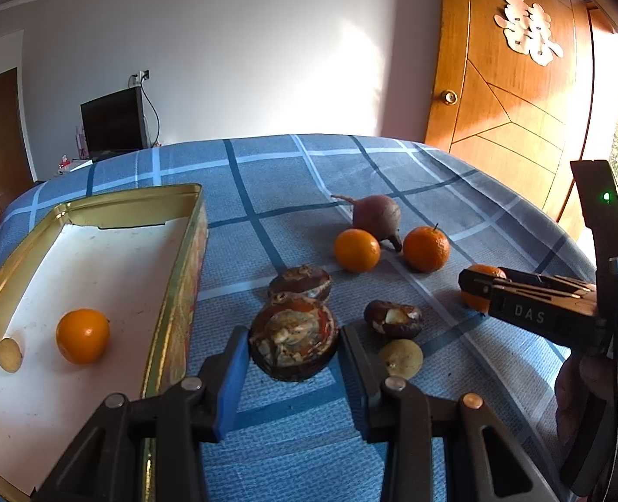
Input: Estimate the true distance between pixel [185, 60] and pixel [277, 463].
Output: About 1.735 m
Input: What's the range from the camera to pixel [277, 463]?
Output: About 0.101 m
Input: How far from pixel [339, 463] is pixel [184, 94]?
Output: About 1.724 m
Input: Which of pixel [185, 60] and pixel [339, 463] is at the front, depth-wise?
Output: Pixel [339, 463]
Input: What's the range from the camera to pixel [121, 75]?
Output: About 1.225 m
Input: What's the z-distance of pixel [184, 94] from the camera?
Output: About 1.250 m
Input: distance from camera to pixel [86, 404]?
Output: About 0.096 m
